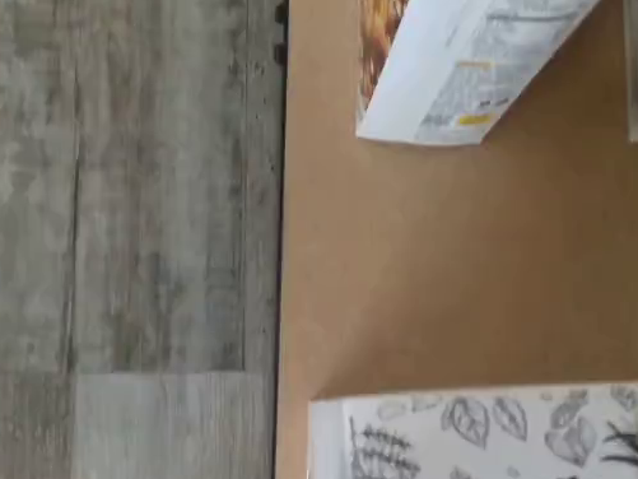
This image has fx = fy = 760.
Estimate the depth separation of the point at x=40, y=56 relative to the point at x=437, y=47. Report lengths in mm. 171 millimetres.
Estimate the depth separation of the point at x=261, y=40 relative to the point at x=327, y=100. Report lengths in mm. 84 millimetres.
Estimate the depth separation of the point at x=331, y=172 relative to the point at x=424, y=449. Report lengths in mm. 202 millimetres.
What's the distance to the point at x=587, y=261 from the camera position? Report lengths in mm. 341 millimetres.
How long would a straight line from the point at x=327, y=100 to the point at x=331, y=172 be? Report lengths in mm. 34 millimetres.
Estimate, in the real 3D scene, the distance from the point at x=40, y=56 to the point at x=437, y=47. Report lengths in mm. 256 millimetres.
